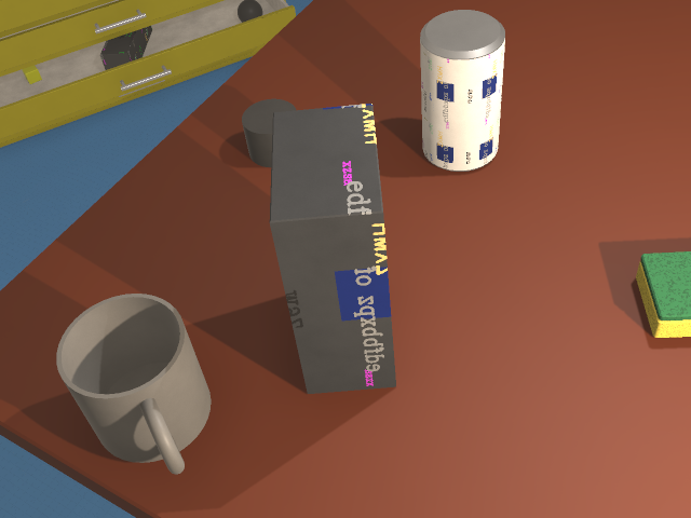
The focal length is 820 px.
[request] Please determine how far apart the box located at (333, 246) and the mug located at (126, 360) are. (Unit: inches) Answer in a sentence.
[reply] The 3D distance between the box located at (333, 246) and the mug located at (126, 360) comes to 8.2 in.
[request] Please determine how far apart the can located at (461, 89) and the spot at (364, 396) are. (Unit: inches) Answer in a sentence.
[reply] The 3D distance between the can located at (461, 89) and the spot at (364, 396) comes to 9.9 in.
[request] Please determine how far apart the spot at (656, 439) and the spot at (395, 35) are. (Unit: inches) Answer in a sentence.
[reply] The 3D distance between the spot at (656, 439) and the spot at (395, 35) comes to 19.9 in.
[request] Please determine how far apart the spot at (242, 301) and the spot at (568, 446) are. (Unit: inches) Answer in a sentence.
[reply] The 3D distance between the spot at (242, 301) and the spot at (568, 446) comes to 10.3 in.
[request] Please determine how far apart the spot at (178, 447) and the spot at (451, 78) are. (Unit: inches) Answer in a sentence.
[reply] The 3D distance between the spot at (178, 447) and the spot at (451, 78) comes to 13.4 in.
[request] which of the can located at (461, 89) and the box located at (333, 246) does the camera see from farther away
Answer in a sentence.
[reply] Of the can located at (461, 89) and the box located at (333, 246), the more remote from the camera is the can.
